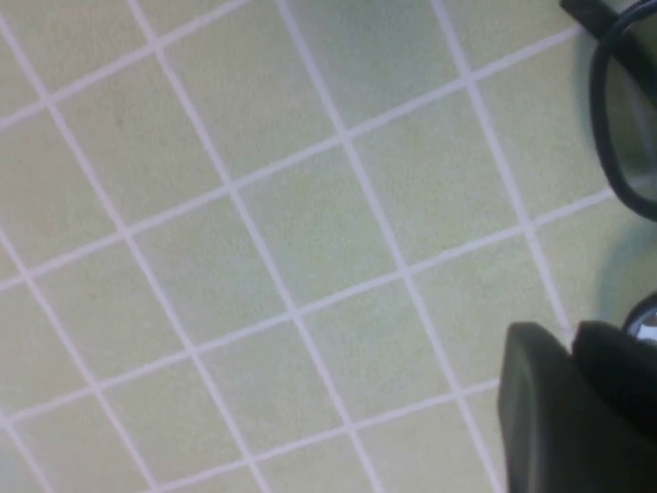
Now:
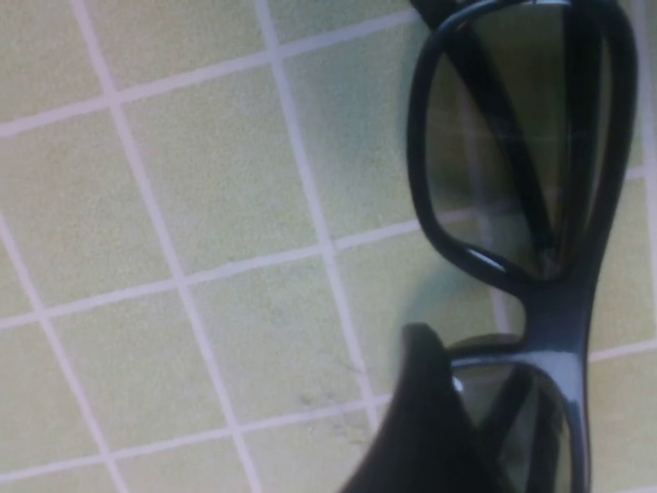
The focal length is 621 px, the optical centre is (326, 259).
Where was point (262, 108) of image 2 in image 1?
[462, 121]
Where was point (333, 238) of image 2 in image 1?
[532, 217]
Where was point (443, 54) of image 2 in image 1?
[611, 53]
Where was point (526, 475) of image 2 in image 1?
out of view
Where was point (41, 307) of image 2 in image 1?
[293, 307]
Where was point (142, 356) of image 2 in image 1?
[376, 339]
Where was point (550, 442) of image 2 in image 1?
out of view
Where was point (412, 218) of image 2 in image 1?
[600, 189]
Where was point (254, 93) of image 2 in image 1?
[454, 111]
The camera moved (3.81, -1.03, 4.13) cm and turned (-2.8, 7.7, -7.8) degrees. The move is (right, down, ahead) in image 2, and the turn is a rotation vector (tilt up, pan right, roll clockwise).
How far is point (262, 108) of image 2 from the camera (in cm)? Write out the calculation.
Same point in image 1: (462, 121)
Lens distortion: small
Without the rotation = (462, 121) rotated by (2.8, -7.7, 7.8) degrees = (397, 106)
Disparity in x = 397 - 262 = 135 px
Pixels from centre = 397 - 326 = 71 px
Depth = (focal length × move right - pixels from centre × move ahead) / disparity = (621 × 3.81 - 71 × 4.13) / 135 = (2366.01 - 293.23) / 135 = 2072.78 / 135 = 15.4 cm
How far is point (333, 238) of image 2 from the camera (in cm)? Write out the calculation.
Same point in image 1: (532, 217)
Lens distortion: small
Without the rotation = (532, 217) rotated by (2.8, -7.7, 7.8) degrees = (449, 210)
Disparity in x = 449 - 333 = 116 px
Pixels from centre = 449 - 326 = 123 px
Depth = (focal length × move right - pixels from centre × move ahead) / disparity = (621 × 3.81 - 123 × 4.13) / 116 = (2366.01 - 507.99) / 116 = 1858.02 / 116 = 16.0 cm
